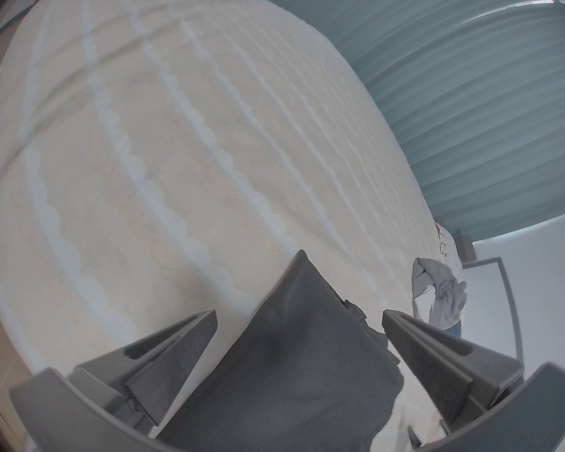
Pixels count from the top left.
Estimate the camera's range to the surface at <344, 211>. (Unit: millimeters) 278 mm.
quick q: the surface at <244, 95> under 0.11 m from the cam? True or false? False.
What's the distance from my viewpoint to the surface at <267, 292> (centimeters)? 16.0 cm.
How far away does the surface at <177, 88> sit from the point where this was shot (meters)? 0.154 m.
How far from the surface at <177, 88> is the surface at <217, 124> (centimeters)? 6.6 cm.
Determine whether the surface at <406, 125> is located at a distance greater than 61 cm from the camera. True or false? True.
